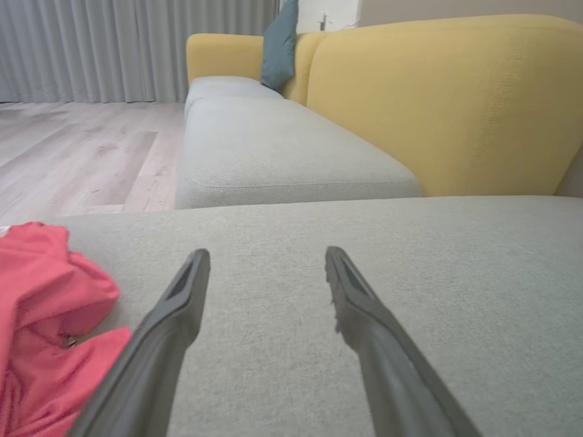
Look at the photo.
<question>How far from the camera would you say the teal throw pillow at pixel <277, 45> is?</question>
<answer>68.8 inches</answer>
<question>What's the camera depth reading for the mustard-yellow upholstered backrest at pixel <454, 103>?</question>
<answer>26.7 inches</answer>
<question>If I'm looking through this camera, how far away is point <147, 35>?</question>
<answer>119.4 inches</answer>
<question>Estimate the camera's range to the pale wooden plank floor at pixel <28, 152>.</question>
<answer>63.4 inches</answer>
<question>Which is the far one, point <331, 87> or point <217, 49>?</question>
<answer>point <217, 49></answer>
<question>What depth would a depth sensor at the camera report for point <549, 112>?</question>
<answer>24.4 inches</answer>
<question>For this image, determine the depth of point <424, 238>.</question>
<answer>14.5 inches</answer>
